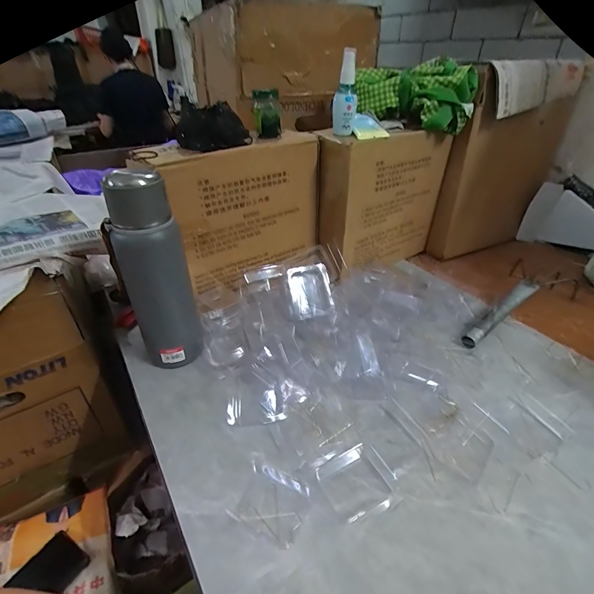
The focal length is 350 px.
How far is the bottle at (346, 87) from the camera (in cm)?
56.6
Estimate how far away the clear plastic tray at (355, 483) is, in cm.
37.6
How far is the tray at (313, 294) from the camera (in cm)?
61.3
